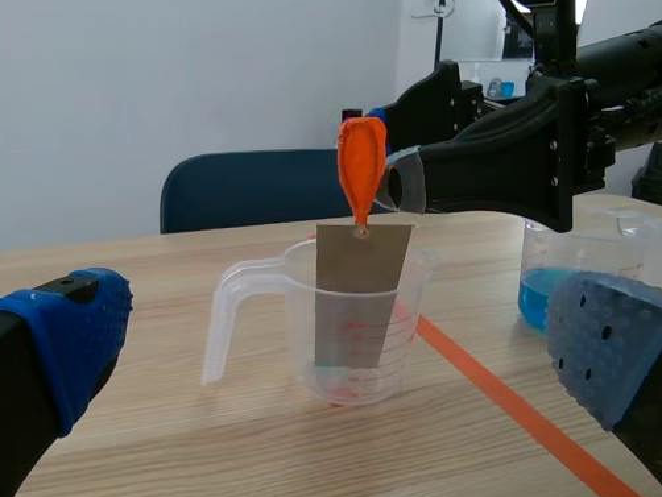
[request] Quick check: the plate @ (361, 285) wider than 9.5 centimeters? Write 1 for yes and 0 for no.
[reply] 0
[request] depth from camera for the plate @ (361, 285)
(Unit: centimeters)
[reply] 29.2 centimeters
